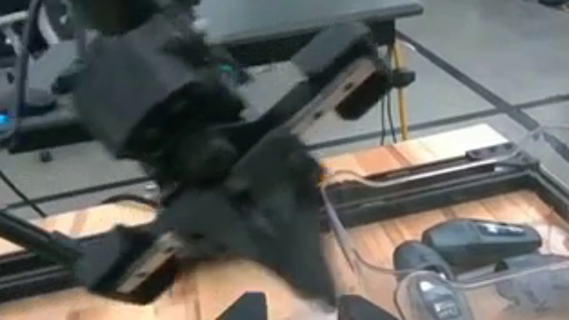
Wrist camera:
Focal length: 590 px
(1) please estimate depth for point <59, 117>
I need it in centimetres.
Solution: about 96.2 centimetres
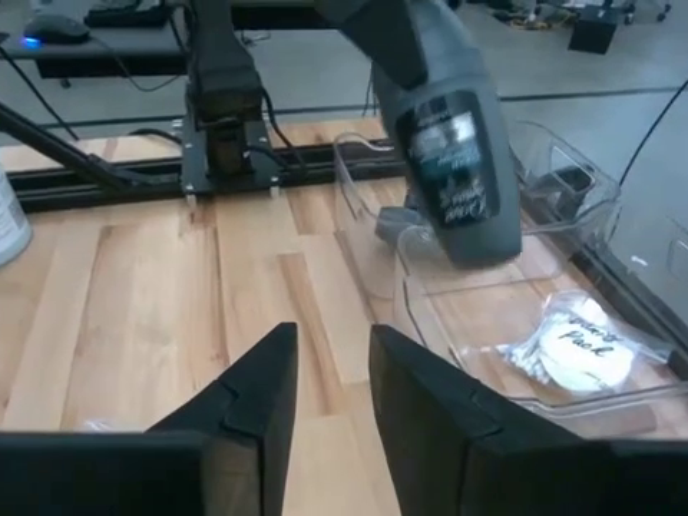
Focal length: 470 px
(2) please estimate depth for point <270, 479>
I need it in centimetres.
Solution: about 6.6 centimetres
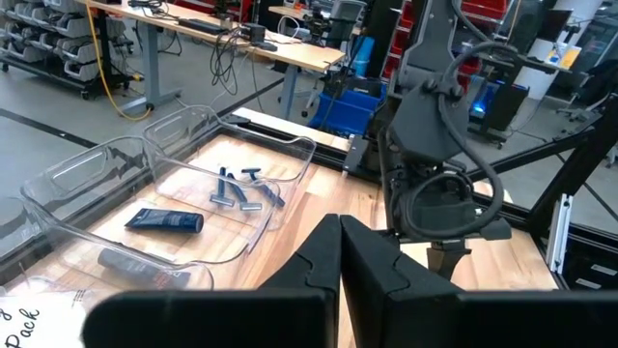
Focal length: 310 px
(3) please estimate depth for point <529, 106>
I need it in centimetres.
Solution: about 421.0 centimetres
